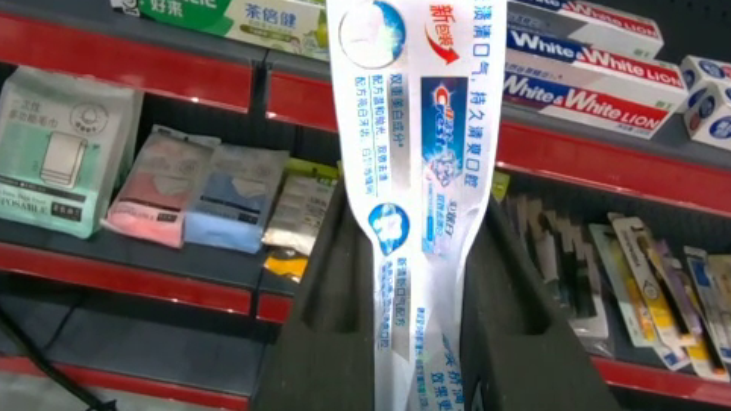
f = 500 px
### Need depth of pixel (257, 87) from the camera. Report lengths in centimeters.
43.4 cm.

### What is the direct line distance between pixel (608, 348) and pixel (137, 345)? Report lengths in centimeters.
90.3 cm.

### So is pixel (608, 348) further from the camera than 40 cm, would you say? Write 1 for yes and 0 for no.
1

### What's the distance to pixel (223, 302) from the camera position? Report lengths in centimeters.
75.6 cm.

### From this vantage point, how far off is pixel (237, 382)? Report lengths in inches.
40.8 in.

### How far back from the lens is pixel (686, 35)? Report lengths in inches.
25.4 in.

